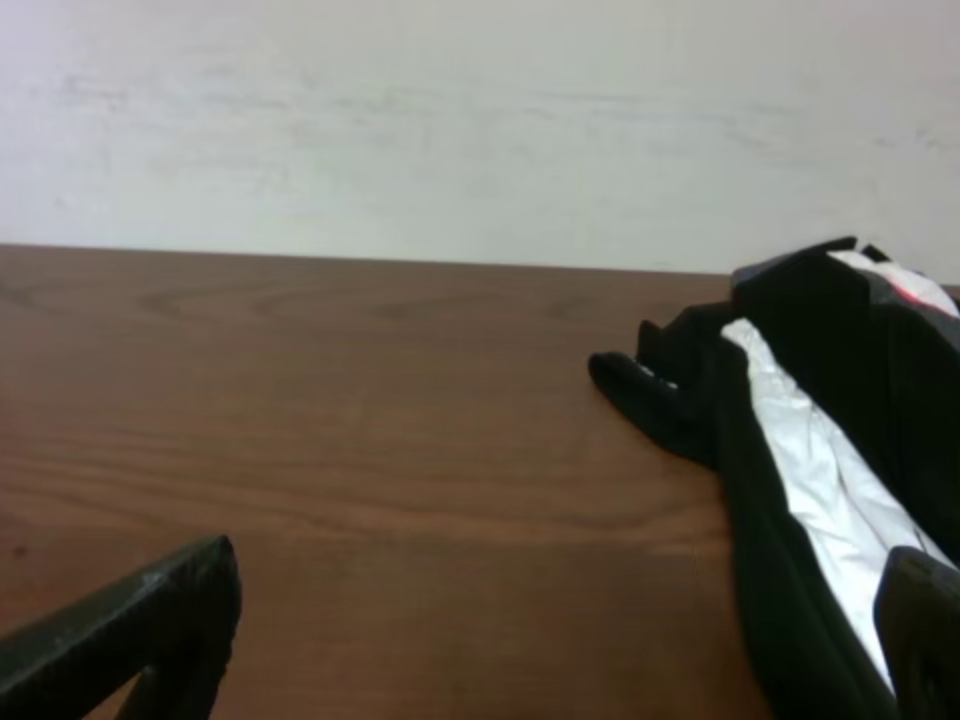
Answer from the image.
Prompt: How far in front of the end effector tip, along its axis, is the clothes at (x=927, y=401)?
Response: The clothes at (x=927, y=401) lies ahead of the gripper tips, along the gripper axis, by 26.6cm.

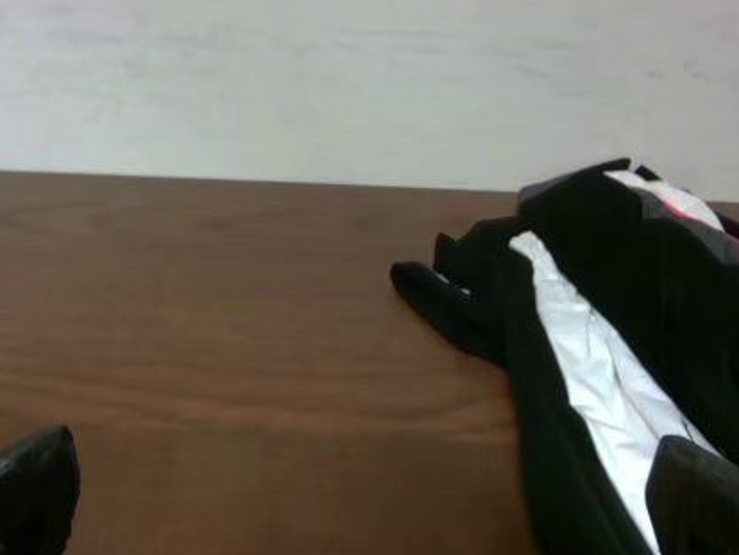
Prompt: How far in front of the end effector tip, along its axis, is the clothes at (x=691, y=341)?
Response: The clothes at (x=691, y=341) lies ahead of the gripper tips, along the gripper axis, by 23.6cm.

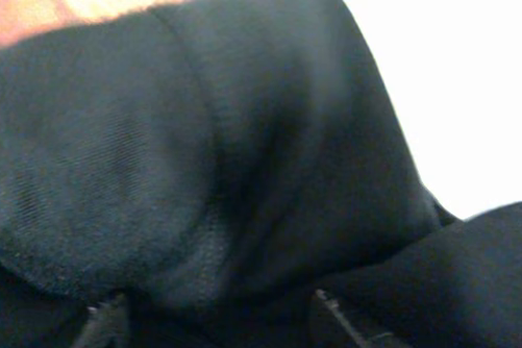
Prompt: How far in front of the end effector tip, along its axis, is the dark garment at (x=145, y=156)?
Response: The dark garment at (x=145, y=156) lies ahead of the gripper tips, along the gripper axis, by 1.1cm.

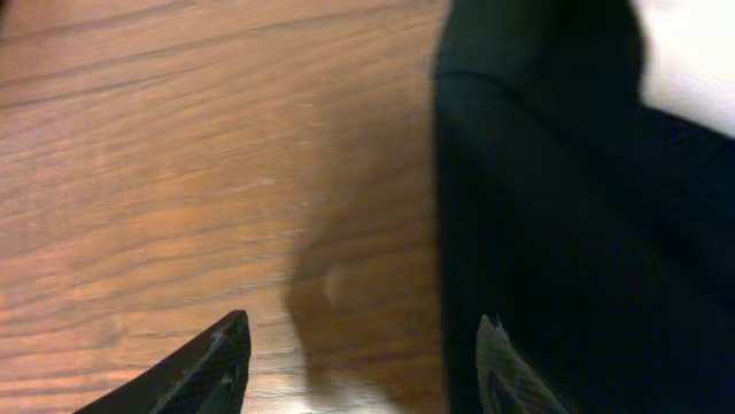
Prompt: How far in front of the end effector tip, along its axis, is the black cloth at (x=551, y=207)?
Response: The black cloth at (x=551, y=207) lies ahead of the gripper tips, along the gripper axis, by 2.0cm.

